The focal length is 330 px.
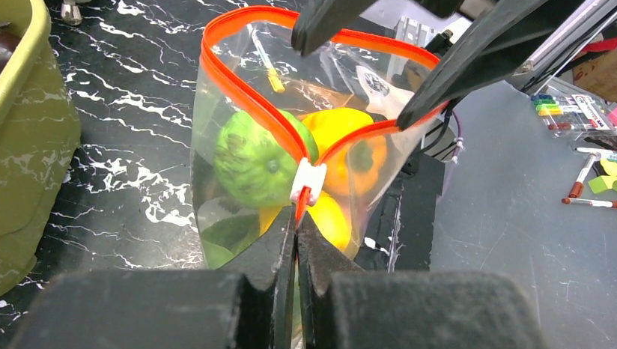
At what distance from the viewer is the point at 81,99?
1.333ft

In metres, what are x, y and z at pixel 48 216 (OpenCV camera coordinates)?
(-0.251, 0.040, 0.301)

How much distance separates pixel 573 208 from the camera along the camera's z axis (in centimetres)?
55.0

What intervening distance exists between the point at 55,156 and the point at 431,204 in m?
0.46

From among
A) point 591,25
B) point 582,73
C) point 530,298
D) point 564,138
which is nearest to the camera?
point 530,298

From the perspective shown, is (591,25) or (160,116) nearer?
(160,116)

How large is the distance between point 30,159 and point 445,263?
46.3 centimetres

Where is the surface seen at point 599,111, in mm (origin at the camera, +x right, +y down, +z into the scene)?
(595, -128, 671)

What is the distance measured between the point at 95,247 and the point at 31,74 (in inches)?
6.94

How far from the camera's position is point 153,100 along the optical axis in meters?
0.43

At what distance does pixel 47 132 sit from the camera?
0.909ft

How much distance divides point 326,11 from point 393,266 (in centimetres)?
34.5

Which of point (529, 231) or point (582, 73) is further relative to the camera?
point (582, 73)

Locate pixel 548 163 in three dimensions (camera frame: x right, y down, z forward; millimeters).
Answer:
(435, -20, 591)

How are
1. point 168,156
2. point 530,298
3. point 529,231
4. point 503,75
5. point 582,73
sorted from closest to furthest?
point 503,75, point 168,156, point 530,298, point 529,231, point 582,73

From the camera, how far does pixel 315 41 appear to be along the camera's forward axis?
0.449 ft

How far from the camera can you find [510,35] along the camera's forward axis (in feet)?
0.42

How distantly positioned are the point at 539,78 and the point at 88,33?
2.687 ft

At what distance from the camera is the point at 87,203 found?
0.35 meters

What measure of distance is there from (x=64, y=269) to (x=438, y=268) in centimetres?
42.7

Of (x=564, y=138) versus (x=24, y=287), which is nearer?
(x=24, y=287)

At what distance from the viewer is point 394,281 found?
0.03 m

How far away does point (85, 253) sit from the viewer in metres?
0.32
